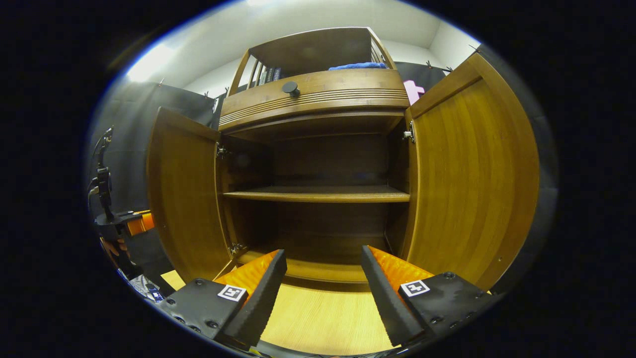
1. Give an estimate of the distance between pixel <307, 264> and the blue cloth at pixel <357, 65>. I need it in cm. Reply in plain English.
A straight line from pixel <307, 264> to the blue cloth at pixel <357, 65> would be 74.1 cm long.
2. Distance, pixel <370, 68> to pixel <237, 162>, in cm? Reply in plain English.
As the crow flies, pixel <370, 68> to pixel <237, 162> is 56.4 cm.
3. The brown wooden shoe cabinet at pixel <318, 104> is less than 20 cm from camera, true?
no
